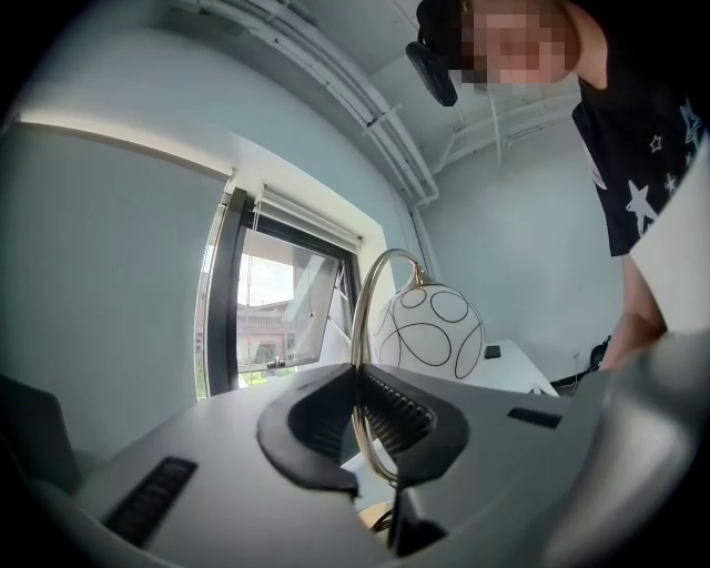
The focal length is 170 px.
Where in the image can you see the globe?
(432, 330)

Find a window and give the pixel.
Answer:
(277, 323)

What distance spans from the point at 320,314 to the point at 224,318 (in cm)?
65.9

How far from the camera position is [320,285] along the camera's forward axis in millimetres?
1061

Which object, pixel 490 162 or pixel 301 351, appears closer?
pixel 301 351

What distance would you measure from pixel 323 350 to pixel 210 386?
0.816 metres

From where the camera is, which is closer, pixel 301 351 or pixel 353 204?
pixel 353 204

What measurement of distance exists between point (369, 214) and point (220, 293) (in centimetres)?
85.3

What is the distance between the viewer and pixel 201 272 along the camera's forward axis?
1.201 feet

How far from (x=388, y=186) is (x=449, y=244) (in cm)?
104.2

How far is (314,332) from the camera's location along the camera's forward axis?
3.463 feet

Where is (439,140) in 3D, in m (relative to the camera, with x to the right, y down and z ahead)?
(1.202, -2.017, 1.766)

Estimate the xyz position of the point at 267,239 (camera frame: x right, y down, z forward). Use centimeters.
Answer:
(-42.5, -22.3, 76.2)

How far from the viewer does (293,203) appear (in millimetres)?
730

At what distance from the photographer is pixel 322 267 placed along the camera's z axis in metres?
1.060

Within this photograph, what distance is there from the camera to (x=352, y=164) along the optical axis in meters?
1.037

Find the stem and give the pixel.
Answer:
(358, 332)

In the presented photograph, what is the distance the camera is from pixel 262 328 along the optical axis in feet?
2.506

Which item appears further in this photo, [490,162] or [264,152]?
[490,162]

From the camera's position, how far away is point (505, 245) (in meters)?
1.541
